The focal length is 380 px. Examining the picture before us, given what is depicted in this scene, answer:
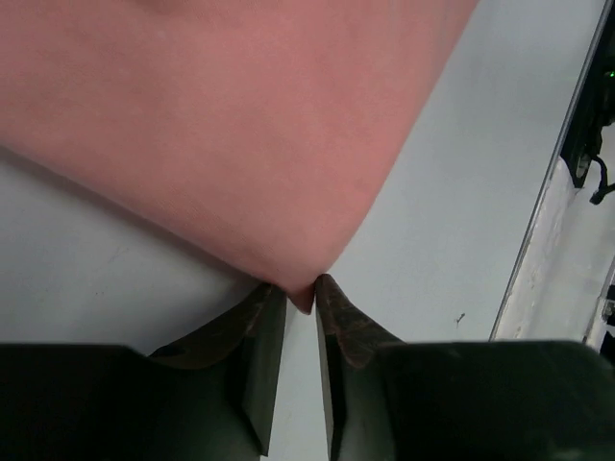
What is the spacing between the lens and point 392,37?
0.159 m

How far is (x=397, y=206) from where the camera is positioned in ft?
0.632

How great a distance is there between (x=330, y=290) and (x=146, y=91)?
0.078 metres

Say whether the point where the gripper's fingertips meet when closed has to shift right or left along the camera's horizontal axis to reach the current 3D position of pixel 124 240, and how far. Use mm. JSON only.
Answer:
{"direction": "left", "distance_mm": 47}

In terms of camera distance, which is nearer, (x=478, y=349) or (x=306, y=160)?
(x=478, y=349)

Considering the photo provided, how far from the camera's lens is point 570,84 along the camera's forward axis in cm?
34.4

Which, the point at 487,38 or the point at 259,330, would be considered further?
the point at 487,38

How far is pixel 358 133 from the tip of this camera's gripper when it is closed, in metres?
0.065

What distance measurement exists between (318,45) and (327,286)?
8.4cm

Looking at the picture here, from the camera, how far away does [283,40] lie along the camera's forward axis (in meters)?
0.121

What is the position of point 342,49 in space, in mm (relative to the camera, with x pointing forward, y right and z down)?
(141, 12, -70)

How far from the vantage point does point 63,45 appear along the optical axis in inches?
3.30

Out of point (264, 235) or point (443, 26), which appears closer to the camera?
point (264, 235)

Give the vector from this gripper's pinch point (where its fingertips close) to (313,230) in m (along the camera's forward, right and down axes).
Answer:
(-0.001, 0.007, -0.019)

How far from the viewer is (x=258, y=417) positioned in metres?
0.110

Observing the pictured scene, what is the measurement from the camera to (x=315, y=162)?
0.464 ft

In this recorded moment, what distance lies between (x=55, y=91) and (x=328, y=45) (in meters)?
0.090

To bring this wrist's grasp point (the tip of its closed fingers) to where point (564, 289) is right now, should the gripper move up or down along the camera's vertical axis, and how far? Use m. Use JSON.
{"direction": "down", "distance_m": 0.055}

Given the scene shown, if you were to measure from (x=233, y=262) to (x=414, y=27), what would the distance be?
13.2cm

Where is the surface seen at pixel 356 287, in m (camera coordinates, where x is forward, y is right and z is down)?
(0.182, 0.022, 0.025)

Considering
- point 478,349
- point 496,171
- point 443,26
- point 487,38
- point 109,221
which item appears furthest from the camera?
point 496,171

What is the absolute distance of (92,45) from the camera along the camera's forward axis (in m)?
0.087

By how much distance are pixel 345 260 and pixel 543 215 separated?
0.273 metres

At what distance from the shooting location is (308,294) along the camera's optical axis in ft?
0.499

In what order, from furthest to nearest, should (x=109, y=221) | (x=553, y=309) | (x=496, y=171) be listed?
1. (x=553, y=309)
2. (x=496, y=171)
3. (x=109, y=221)

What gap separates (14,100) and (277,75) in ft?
0.233

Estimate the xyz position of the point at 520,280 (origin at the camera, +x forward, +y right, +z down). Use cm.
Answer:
(34.2, 19.3, 4.1)
